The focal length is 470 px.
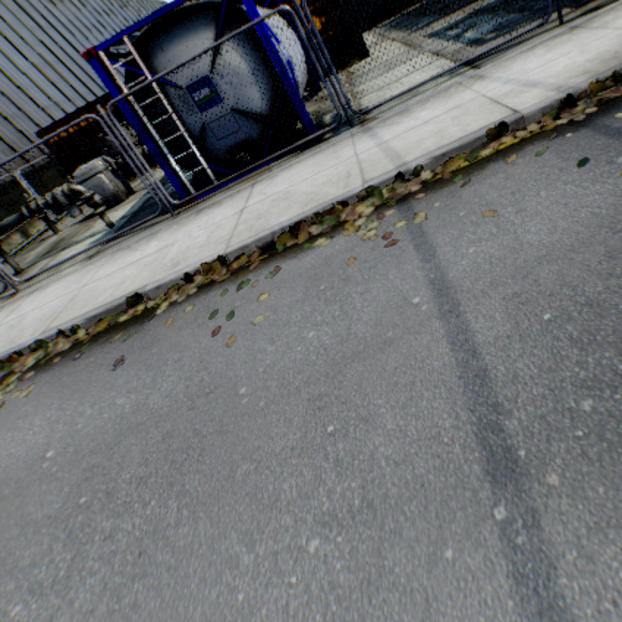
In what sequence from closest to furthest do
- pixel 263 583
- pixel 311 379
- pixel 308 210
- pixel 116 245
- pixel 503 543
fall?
pixel 503 543 < pixel 263 583 < pixel 311 379 < pixel 308 210 < pixel 116 245

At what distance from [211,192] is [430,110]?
14.8 feet

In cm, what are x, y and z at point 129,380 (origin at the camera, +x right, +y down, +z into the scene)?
(-170, 64, 469)

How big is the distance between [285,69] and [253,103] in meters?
0.84

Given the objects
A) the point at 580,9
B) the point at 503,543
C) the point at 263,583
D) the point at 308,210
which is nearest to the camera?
the point at 503,543

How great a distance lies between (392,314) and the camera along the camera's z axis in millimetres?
3415

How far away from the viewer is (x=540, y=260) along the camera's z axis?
3056 mm

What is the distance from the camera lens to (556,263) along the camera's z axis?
2.95 m

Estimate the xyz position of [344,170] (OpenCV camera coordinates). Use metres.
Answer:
(0.46, -1.90, 6.15)

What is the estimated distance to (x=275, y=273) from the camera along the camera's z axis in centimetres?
500

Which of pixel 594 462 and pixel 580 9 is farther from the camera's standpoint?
pixel 580 9

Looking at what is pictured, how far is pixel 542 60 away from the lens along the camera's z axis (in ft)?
19.4

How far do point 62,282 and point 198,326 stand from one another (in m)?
5.21

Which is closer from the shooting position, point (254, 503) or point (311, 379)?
point (254, 503)

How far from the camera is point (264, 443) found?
9.92ft

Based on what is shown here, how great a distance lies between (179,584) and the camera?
253 centimetres

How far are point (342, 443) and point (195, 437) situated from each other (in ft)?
4.03

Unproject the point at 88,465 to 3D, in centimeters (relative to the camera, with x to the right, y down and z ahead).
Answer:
(-168, 116, 384)

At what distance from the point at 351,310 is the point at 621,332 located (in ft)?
6.25

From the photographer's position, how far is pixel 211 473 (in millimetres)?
3062

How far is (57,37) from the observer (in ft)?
94.9

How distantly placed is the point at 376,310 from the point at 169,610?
7.11 ft

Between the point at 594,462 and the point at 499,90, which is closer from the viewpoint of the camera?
the point at 594,462
